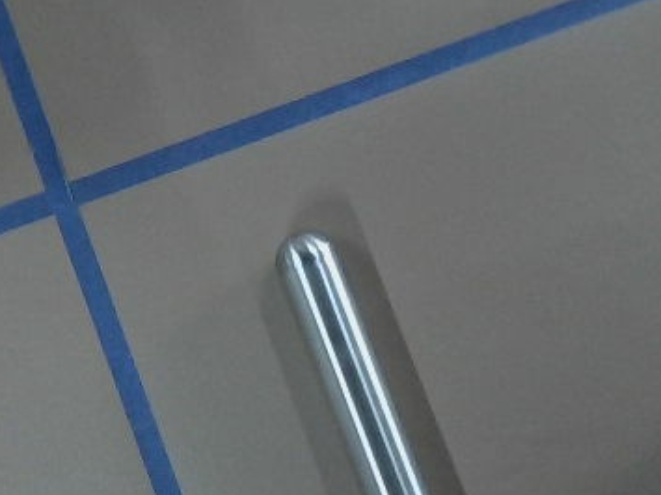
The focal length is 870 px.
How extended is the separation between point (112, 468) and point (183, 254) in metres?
0.088

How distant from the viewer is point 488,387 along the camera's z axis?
0.339m

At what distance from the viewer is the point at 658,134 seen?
13.22 inches

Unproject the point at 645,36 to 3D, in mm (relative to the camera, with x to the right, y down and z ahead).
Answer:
(121, -82, 334)

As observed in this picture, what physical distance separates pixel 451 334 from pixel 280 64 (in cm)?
12.4

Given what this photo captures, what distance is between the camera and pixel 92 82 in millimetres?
331

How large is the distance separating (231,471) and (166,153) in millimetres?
126

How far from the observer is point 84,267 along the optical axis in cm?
33.4

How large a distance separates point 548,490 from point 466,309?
78mm

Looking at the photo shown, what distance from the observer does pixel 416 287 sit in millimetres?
337

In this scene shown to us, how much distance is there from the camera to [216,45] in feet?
1.085

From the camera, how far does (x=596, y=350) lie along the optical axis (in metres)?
0.339

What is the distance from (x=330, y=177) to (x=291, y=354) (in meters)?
0.070

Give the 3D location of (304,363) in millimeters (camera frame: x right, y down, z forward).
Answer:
(-10, 45, 338)

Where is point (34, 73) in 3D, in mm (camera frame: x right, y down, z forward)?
(-114, -67, 330)

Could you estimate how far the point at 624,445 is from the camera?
0.341 m

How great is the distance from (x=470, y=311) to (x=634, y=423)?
78 mm

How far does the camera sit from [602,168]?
0.336m
